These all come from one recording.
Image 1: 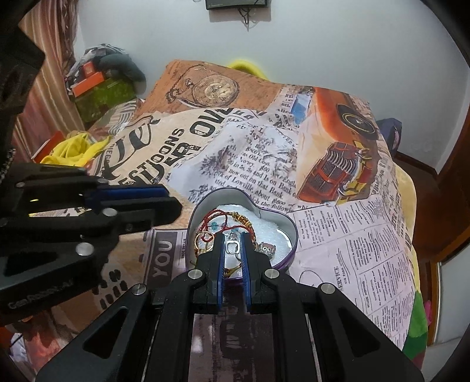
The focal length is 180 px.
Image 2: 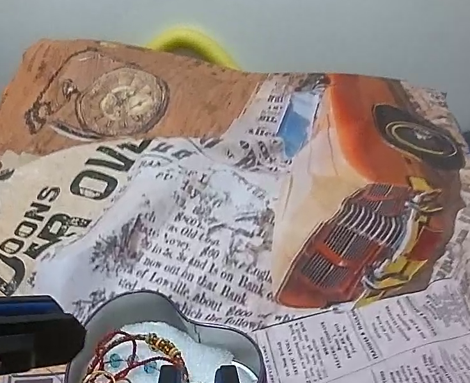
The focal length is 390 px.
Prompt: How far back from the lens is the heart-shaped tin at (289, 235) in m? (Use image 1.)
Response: 0.148

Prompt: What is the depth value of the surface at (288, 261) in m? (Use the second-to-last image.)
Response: 0.133

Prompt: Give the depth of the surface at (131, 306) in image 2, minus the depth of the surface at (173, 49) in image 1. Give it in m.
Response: -0.808

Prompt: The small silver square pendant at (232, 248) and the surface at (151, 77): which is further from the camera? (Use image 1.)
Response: surface at (151, 77)

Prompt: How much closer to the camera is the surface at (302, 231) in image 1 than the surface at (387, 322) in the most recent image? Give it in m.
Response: 0.044

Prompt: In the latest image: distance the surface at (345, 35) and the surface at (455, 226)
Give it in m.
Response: 1.054

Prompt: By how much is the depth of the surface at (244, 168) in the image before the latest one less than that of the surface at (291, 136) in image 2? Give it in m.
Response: 0.331

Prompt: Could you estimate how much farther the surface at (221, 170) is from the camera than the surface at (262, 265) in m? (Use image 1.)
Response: 0.141

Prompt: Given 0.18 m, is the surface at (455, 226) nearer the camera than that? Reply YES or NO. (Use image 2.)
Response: NO.

